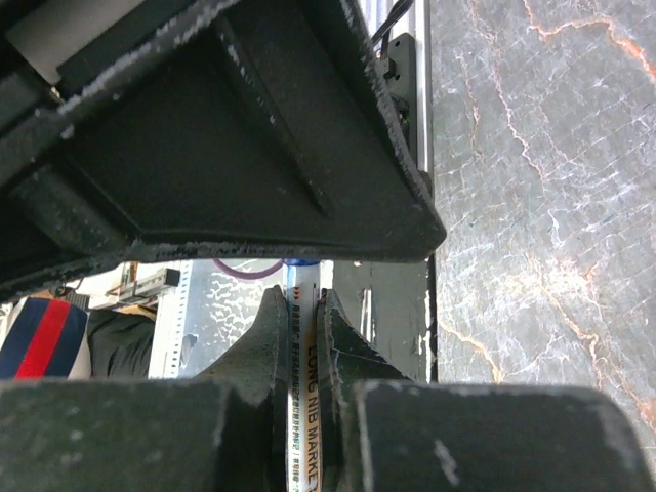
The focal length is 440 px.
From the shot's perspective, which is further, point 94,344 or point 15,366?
point 94,344

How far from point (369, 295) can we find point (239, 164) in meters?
0.33

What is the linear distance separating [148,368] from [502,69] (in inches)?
29.08

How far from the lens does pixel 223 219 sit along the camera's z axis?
93mm

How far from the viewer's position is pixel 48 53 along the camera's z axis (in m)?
0.07

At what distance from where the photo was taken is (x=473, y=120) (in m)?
0.37

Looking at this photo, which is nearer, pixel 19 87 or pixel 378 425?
pixel 378 425

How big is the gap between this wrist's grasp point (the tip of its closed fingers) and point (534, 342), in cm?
21.1

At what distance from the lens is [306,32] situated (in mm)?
87

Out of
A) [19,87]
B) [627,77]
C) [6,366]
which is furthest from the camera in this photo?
[6,366]

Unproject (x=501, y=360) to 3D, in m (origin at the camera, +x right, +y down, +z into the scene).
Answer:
(0.120, 0.079, 0.310)

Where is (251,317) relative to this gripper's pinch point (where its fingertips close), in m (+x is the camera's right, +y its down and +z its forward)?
(-0.089, 0.072, 0.404)

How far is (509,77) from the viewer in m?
0.36

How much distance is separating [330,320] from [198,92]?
61 mm

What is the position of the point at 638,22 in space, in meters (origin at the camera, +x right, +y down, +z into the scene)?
(0.201, -0.145, 0.293)

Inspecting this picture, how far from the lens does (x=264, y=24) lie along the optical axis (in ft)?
0.27

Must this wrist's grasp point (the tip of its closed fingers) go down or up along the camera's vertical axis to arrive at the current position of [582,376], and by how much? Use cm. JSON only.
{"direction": "down", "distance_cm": 6.2}

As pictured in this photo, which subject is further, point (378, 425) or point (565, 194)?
point (565, 194)

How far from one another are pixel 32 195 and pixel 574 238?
0.30 m

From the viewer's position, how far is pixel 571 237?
0.29m

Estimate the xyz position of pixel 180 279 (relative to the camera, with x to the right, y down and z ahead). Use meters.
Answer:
(-0.250, 0.056, 0.741)

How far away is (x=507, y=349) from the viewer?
0.31 metres

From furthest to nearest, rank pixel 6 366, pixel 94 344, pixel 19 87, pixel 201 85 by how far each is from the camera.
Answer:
pixel 94 344, pixel 6 366, pixel 201 85, pixel 19 87

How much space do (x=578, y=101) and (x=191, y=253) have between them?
31.6 cm

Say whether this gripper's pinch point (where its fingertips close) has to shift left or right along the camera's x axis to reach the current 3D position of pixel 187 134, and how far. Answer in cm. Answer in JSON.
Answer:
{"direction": "left", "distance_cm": 2.0}

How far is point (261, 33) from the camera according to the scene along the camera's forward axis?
0.08 m
